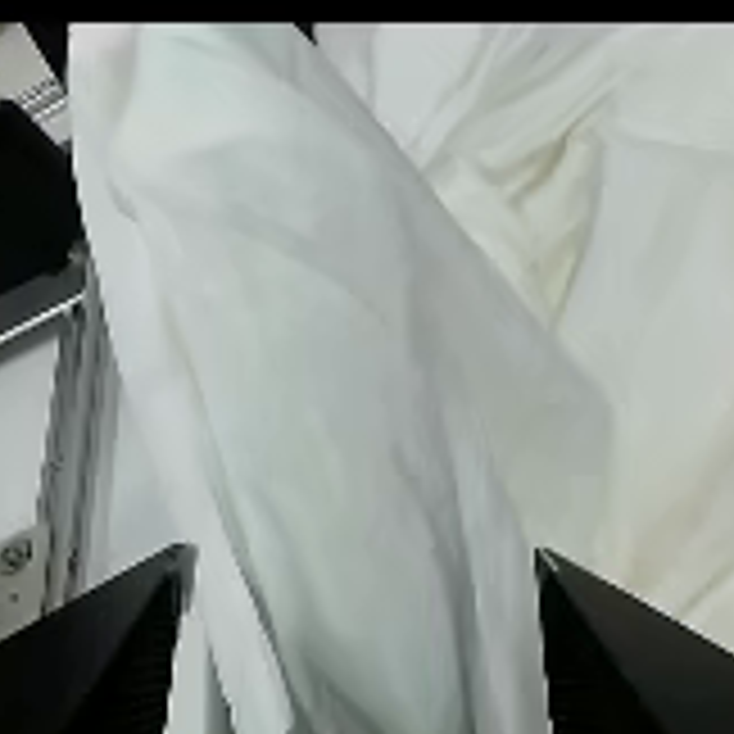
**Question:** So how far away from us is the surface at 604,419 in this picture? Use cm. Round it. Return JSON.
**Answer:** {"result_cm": 35}

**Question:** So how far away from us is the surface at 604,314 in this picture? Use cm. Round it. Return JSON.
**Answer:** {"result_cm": 35}

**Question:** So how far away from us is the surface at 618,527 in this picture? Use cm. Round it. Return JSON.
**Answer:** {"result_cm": 35}

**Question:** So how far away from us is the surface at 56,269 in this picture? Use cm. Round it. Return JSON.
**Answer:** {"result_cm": 67}

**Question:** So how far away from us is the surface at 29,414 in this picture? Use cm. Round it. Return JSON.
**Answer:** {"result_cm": 63}

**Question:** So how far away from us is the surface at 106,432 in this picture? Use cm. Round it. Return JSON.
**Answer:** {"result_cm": 59}

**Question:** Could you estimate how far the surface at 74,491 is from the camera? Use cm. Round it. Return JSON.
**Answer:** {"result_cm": 56}

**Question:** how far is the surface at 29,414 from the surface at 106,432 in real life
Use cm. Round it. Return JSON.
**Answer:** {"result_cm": 7}

